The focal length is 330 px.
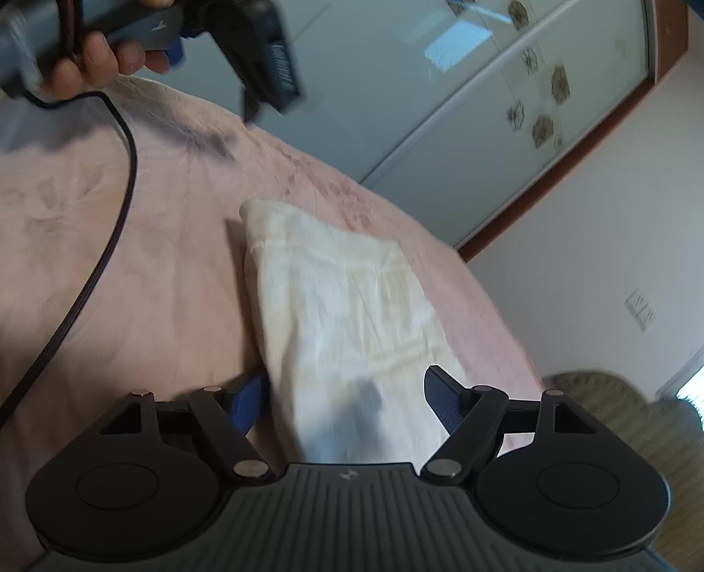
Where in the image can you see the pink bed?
(132, 285)

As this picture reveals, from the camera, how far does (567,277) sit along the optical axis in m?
1.356

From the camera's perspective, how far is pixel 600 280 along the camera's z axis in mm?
1247

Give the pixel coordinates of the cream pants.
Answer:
(342,316)

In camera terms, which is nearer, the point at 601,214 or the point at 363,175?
the point at 363,175

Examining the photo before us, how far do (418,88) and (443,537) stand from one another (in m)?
0.980

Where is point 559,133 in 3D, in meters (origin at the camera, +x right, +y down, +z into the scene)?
(0.964, -0.784, 1.187)

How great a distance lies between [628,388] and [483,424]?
158.9 centimetres

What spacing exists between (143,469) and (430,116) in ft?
3.447

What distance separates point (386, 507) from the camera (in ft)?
0.157

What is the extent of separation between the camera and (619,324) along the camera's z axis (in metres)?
1.161

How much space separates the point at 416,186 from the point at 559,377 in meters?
1.065

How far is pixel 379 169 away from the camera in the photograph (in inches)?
38.06

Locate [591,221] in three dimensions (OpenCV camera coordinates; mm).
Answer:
(1171, -386, 1294)

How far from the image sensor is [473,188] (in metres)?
1.307

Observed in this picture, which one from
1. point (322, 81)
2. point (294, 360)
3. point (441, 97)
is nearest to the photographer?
point (294, 360)

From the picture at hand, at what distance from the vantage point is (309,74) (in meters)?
0.635

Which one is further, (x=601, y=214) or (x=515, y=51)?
(x=601, y=214)

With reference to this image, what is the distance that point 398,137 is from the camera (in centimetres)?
90.9
